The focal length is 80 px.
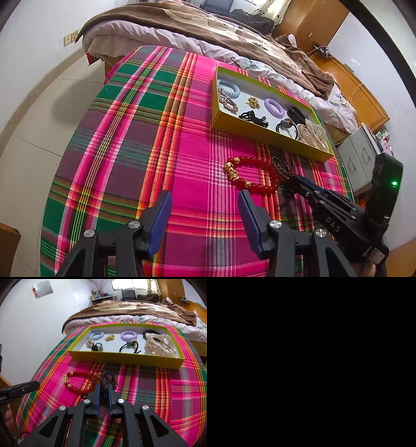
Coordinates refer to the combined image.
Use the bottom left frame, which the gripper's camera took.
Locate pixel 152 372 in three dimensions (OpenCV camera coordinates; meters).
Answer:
(0.098, 0.013, 0.133)

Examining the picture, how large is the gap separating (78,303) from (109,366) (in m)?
2.169

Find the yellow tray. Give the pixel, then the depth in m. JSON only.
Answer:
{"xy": [124, 359], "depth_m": 0.153}

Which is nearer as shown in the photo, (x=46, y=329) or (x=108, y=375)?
(x=108, y=375)

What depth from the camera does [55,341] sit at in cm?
124.9

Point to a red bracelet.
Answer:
[77, 381]

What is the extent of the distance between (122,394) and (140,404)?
0.035 metres

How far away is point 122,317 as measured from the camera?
53.1 centimetres

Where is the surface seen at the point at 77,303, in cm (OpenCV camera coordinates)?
(-64.1, -157.1, 147.8)

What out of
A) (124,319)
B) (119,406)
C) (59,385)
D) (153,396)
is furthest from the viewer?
(124,319)

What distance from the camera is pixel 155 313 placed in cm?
54.0

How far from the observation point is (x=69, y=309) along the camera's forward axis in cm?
132.0

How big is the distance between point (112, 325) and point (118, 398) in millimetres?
243

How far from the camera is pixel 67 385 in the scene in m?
0.156

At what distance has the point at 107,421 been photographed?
0.099 m

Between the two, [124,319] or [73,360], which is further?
[124,319]

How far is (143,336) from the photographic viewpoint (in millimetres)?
212

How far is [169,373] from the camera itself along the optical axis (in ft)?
0.391

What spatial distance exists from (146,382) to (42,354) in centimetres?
143.3
